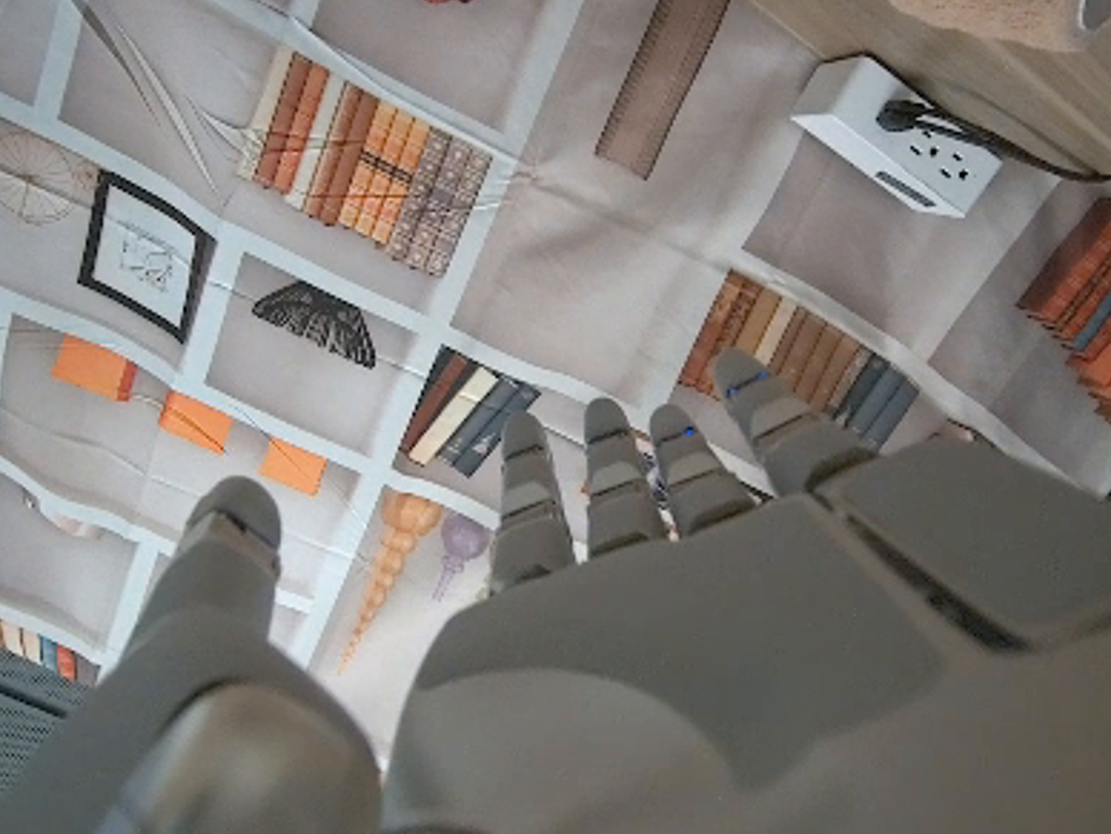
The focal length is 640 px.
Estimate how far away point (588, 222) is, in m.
0.55
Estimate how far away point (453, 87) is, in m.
0.52
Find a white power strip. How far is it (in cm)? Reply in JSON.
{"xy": [937, 170], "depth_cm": 48.7}
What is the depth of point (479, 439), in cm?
60.5
